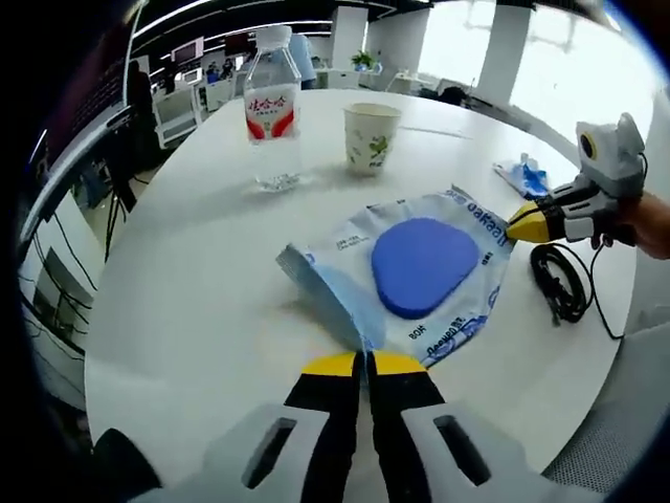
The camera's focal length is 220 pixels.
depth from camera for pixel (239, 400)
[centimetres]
9.9cm

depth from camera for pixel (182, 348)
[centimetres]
11.1cm

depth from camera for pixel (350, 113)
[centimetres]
19.7cm

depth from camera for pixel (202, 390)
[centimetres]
9.7cm

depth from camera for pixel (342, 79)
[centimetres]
226.1cm

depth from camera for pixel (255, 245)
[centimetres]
17.6cm

